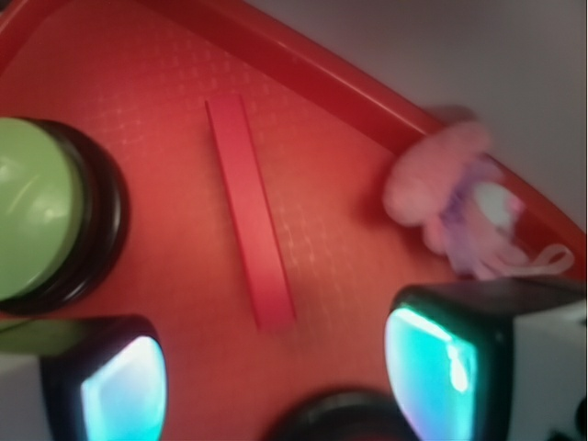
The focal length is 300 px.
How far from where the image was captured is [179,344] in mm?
131

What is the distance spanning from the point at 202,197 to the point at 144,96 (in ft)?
0.19

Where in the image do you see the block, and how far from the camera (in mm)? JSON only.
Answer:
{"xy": [249, 212], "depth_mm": 111}

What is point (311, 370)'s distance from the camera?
13.5cm

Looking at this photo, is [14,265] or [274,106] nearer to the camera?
[14,265]

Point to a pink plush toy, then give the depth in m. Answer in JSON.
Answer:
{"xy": [456, 197], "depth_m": 0.125}

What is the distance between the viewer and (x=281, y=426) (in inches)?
5.03

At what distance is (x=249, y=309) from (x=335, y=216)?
0.06 metres

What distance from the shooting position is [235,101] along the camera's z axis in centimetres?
11.6

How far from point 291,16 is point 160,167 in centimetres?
9.1

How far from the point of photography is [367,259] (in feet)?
0.47

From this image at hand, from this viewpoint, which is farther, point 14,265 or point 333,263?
point 333,263

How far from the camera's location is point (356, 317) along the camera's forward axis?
0.458ft

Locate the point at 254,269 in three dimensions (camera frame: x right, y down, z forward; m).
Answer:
(-0.009, 0.016, 0.108)

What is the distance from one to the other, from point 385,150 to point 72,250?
0.14 metres

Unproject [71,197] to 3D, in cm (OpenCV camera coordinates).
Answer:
(-7.4, -1.0, 10.5)

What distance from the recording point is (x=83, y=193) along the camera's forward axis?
11.1 centimetres

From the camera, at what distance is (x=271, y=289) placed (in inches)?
4.24

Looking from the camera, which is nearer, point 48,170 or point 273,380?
point 48,170
